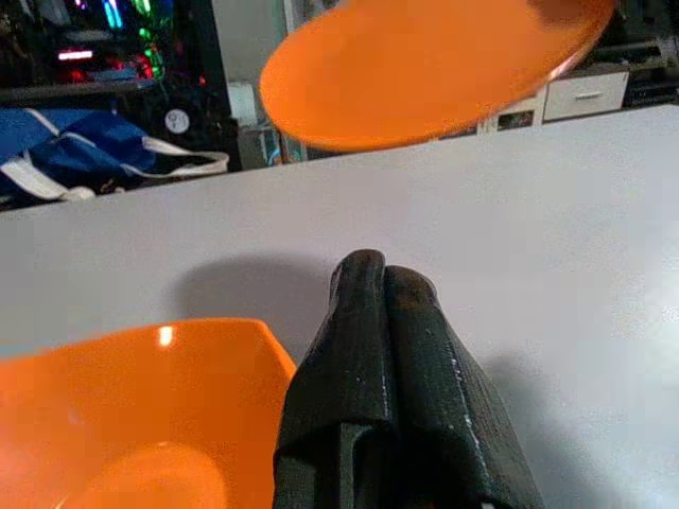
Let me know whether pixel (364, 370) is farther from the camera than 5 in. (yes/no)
No.
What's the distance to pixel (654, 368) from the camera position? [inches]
10.4 in.
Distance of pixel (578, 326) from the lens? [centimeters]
30.5 cm.
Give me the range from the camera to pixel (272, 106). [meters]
0.288 m.
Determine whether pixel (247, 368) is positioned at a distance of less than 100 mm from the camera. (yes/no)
No.
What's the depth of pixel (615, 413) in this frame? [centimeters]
23.7 cm.
